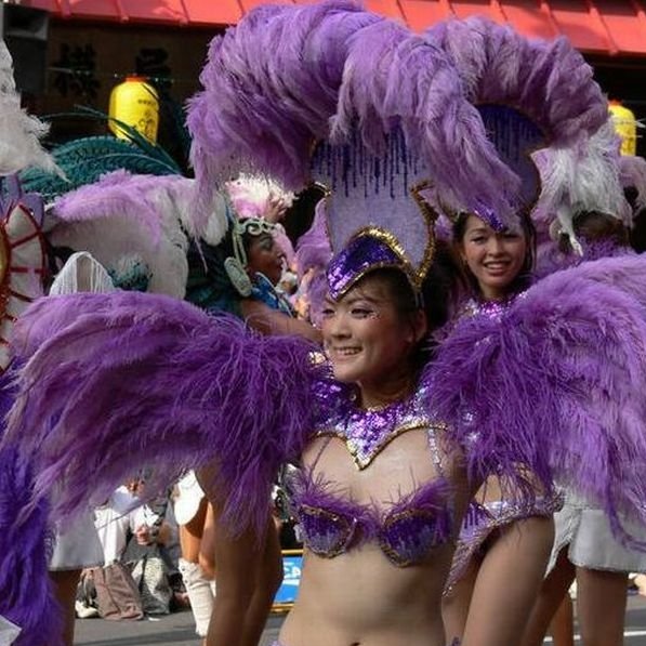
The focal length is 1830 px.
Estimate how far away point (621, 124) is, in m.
13.125
